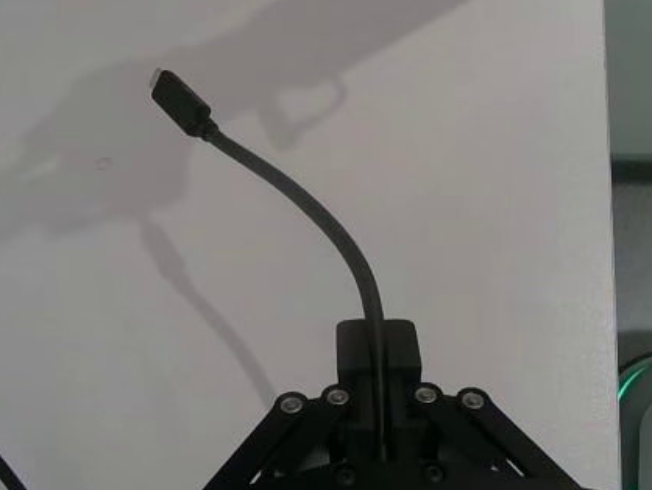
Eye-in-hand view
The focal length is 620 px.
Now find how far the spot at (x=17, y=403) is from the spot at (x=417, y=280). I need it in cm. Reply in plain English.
My estimate is 18.1 centimetres.
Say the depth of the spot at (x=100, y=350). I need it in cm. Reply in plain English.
About 27.3 centimetres from the camera.
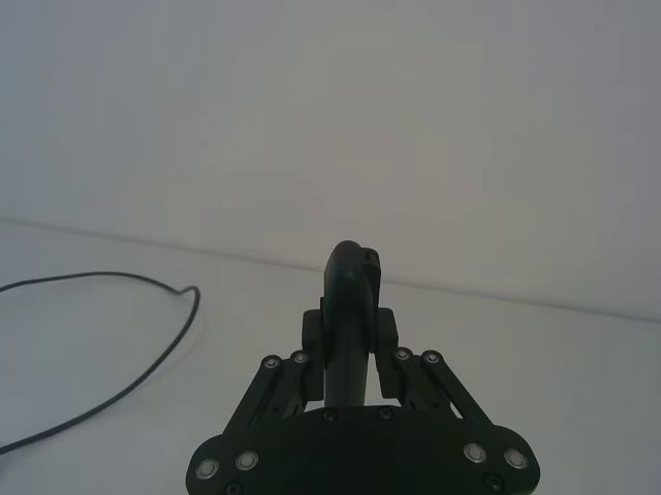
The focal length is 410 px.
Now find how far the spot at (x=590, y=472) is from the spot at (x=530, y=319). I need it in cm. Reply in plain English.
My estimate is 19.3 centimetres.
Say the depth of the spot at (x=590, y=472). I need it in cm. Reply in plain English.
About 29.1 centimetres from the camera.
